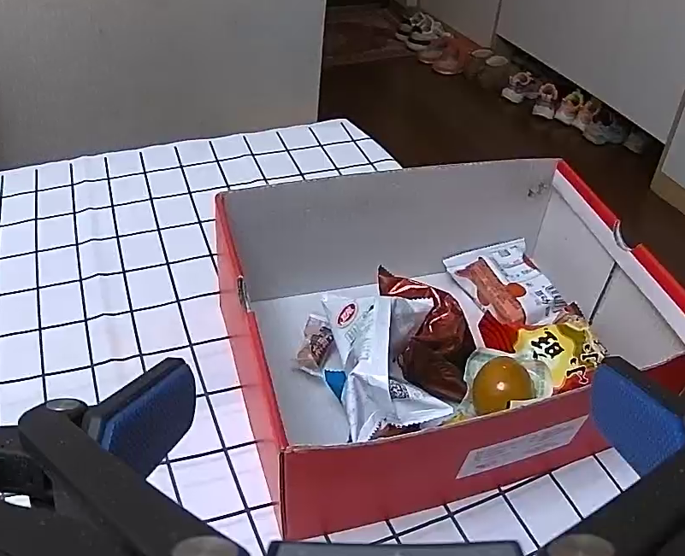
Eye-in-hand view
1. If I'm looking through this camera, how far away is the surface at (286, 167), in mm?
644mm
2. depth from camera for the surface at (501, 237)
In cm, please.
53.2cm
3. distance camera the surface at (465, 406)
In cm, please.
39.5cm
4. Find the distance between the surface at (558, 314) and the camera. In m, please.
0.482m
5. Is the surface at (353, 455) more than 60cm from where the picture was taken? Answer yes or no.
no
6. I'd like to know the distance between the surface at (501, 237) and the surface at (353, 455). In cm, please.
29.5cm
